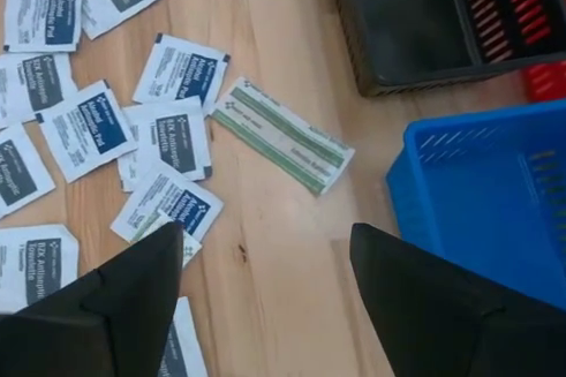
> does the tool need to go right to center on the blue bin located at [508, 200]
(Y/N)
Y
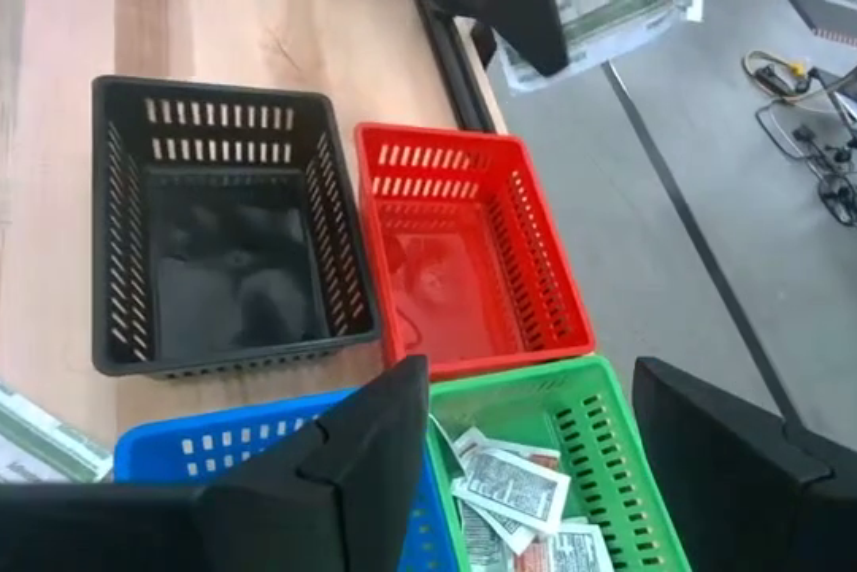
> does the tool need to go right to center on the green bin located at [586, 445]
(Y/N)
Y
